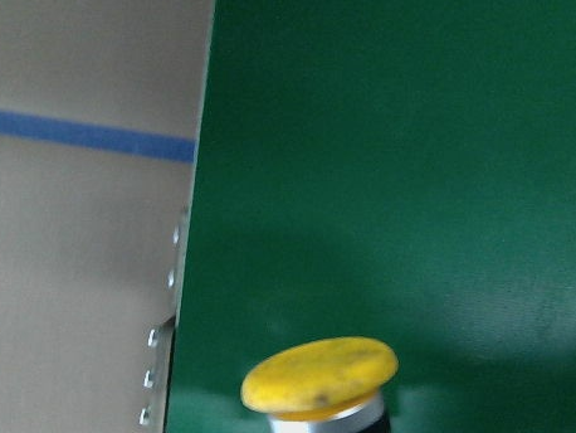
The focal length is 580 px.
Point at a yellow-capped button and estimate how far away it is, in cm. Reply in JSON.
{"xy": [318, 379], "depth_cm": 14.4}
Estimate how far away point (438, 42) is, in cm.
17.6
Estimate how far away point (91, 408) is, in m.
0.27
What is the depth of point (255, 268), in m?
0.19
